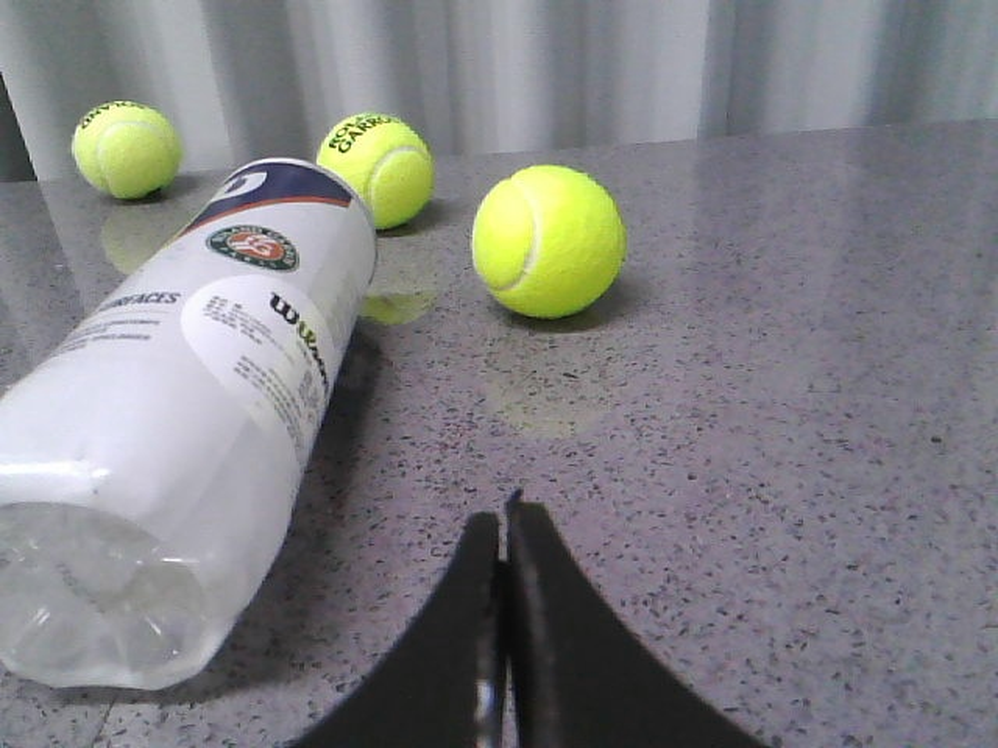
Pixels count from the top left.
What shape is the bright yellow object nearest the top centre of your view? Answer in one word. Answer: Sphere
the tennis can at <195, 388> less than 6 cm from the end effector fingertips
Answer yes or no. Answer: No
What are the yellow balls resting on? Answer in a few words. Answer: A speckled grey surface
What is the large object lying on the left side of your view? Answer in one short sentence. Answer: It is a white Wilson tennis ball can lying on its side.
